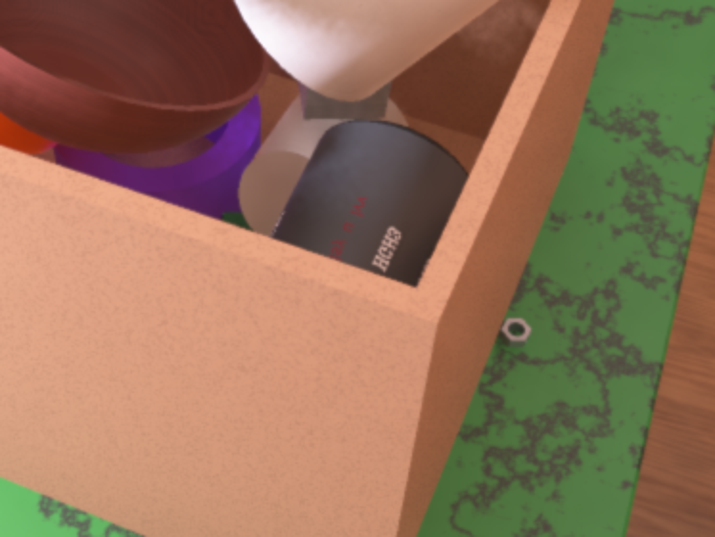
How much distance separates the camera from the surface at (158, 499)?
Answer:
0.478 m.
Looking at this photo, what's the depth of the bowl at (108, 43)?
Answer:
0.560 m.
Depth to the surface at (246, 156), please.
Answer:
0.593 m.
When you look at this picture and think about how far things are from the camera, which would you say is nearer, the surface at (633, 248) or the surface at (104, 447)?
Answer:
The surface at (104, 447).
